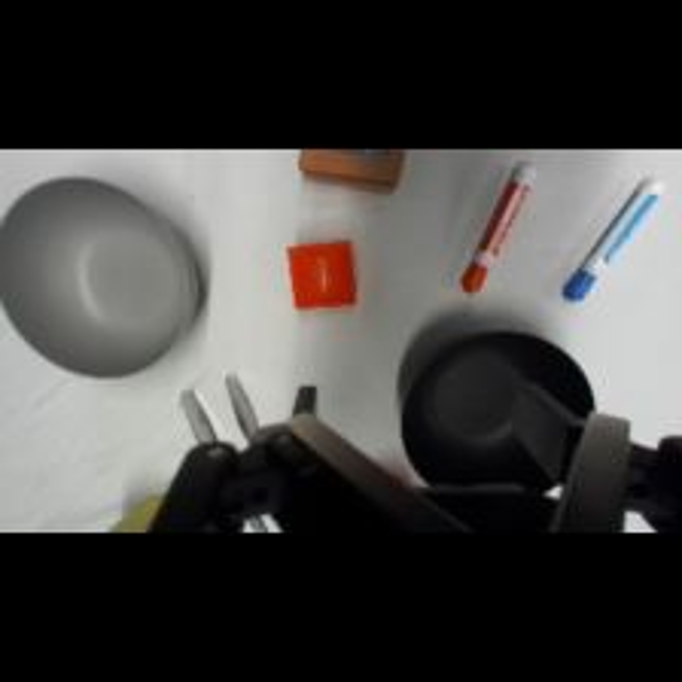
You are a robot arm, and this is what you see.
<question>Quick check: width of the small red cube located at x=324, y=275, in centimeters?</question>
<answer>Maybe 5.9 centimeters.</answer>
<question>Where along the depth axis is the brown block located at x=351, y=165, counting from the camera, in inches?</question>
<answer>Its depth is about 12.5 inches.</answer>
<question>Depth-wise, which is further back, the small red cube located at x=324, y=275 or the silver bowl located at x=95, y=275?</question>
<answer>I think the silver bowl.</answer>
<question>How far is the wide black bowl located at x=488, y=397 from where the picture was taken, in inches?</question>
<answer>15.5 inches from the camera.</answer>
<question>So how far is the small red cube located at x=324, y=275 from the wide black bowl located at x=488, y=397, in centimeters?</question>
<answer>The distance is about 22.0 centimeters.</answer>
